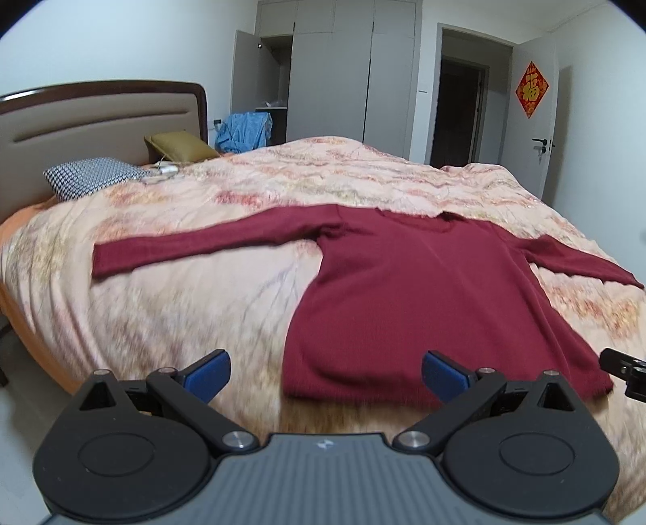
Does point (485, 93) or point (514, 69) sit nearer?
point (514, 69)

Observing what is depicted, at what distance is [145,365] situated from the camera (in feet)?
0.941

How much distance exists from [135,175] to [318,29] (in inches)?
101.88

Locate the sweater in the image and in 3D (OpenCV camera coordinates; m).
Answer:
[424, 290], at (0.119, 0.013, 0.360)

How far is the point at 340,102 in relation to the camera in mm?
2596

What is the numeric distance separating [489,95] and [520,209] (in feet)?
11.941

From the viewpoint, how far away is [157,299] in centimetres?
33.2

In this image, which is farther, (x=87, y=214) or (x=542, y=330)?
(x=87, y=214)

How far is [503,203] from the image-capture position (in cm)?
87.6

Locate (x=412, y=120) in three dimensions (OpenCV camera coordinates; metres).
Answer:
(0.819, -1.555, 2.555)

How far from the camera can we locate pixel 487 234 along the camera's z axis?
56.9 cm

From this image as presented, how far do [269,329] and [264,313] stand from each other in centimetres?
2.3

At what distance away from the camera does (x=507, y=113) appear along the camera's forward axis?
239.5 cm

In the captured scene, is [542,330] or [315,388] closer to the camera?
[315,388]

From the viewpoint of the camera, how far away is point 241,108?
8.606 feet

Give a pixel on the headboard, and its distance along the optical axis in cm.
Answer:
(101, 117), 103.6 cm

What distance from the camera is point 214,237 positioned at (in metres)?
0.450

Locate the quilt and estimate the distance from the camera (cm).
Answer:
(181, 307), 32.3 cm

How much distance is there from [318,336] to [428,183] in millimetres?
996

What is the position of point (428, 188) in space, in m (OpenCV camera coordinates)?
(0.353, -0.324, 0.991)
